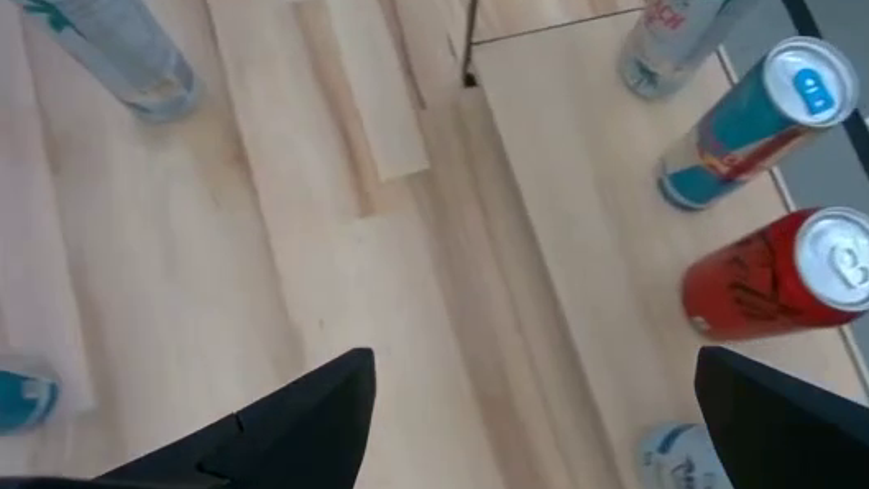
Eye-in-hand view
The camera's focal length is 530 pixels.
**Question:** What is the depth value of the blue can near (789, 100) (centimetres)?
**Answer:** 27.2 centimetres

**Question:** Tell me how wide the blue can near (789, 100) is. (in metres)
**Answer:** 0.049 metres

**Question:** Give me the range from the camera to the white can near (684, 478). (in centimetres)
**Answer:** 28.9 centimetres

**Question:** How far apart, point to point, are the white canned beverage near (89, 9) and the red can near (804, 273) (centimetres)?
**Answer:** 41.3 centimetres

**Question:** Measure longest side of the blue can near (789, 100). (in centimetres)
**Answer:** 13.2 centimetres

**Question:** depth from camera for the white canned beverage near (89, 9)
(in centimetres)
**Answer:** 29.8 centimetres

